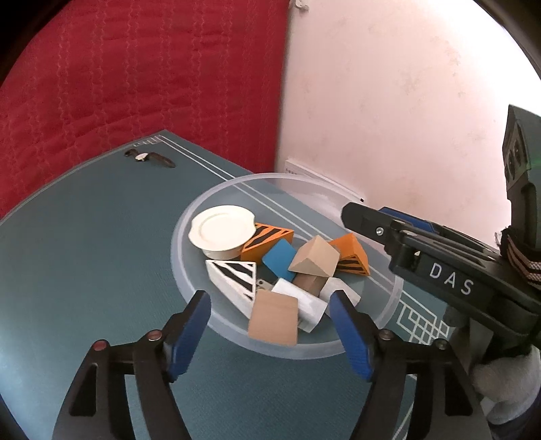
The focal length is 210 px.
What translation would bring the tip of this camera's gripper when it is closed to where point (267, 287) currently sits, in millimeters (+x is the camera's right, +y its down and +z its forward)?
(-3, 4, 30)

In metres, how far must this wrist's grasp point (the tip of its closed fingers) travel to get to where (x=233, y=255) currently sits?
0.062

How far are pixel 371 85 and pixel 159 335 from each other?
0.784 meters

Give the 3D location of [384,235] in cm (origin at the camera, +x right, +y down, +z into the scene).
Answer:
(6.7, -0.2, 11.1)

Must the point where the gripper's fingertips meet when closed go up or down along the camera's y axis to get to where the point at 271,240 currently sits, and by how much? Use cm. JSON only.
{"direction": "up", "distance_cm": 3.2}

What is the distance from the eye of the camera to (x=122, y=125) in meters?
0.403

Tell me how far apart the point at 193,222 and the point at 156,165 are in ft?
0.795

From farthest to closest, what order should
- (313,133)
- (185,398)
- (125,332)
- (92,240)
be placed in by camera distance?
(313,133) → (92,240) → (125,332) → (185,398)

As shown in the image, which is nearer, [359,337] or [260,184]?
[359,337]

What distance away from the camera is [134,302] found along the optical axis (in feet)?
0.514

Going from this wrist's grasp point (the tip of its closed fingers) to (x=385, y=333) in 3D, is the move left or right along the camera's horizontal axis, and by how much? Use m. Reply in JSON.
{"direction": "right", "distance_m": 0.048}

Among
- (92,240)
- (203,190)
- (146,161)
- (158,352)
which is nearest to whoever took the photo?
(158,352)

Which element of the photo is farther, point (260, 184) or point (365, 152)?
point (365, 152)

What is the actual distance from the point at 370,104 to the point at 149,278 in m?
0.756

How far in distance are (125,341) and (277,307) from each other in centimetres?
13.5

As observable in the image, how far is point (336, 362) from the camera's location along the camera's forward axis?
0.143 meters

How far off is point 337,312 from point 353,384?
9.0cm

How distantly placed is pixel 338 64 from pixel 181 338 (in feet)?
2.770

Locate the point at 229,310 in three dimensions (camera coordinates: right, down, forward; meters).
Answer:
(-0.032, 0.056, 0.152)

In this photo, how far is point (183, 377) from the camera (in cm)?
12.1

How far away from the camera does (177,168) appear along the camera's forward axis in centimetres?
33.7

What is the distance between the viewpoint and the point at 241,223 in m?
0.201

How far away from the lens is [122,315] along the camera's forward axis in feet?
0.474

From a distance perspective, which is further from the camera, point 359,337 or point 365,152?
point 365,152

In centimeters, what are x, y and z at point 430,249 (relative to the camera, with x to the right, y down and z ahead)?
(6.4, 0.5, 6.6)

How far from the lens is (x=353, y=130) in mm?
635

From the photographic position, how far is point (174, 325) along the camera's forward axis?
0.076 meters
